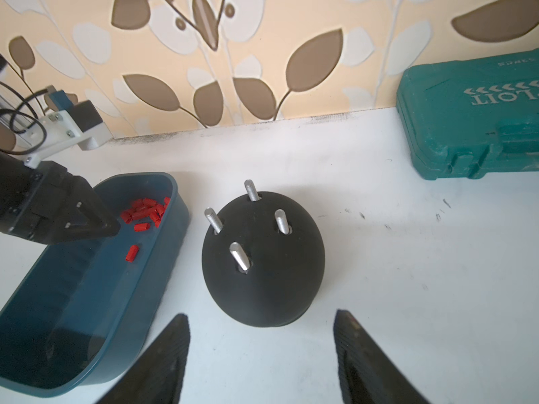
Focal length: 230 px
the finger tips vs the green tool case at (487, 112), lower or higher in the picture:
lower
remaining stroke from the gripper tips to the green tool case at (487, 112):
22.8 centimeters
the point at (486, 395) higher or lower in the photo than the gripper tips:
lower
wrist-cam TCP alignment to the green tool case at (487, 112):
right: 27.6 centimeters, up: 5.2 centimeters
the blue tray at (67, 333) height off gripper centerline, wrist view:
down: 19.0 centimeters
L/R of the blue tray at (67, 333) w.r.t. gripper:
left
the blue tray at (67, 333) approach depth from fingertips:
12.5 centimeters
